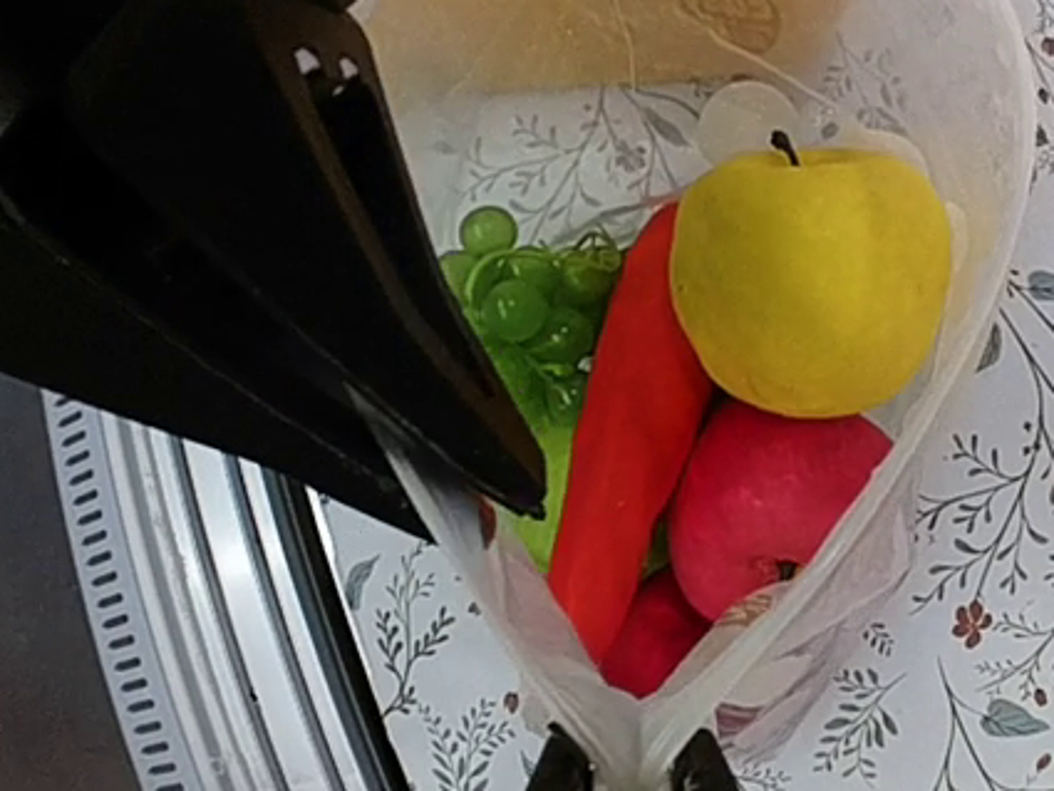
Which would be the incorrect pick if the instruction was 'take the one on the left in this view', the yellow fruit at (812, 266) or the red chili at (648, 395)?
=> The yellow fruit
Once the picture is rotated 180 degrees, which would have the larger top-origin y pixel value, the yellow fruit at (812, 266) or the red chili at (648, 395)?
=> The yellow fruit
If the yellow fruit at (812, 266) were turned to face away from the red chili at (648, 395), which way would it face in the image, right or left?
=> Right
